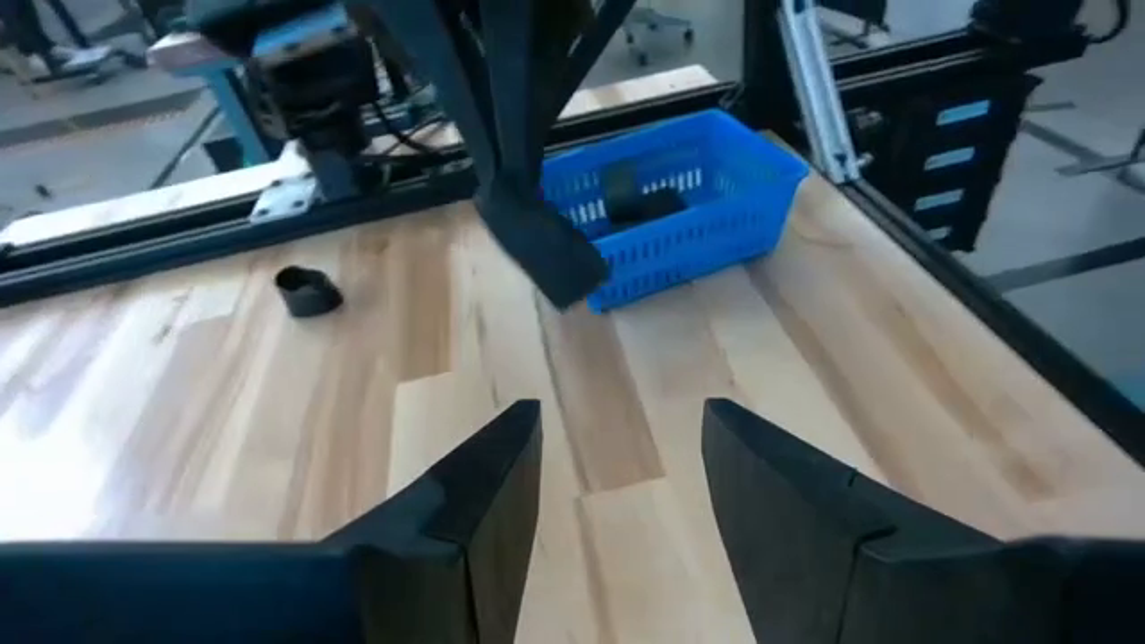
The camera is 0.231 metres above the tabletop.
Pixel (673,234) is 0.043 metres above the tabletop.
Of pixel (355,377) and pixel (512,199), pixel (355,377) is lower.
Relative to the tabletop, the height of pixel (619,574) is 0.000 metres.
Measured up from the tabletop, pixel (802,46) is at 0.070 metres.
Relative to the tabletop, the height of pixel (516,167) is 0.152 metres.
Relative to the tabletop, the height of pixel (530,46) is 0.179 metres.
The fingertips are 0.143 metres off the tabletop.
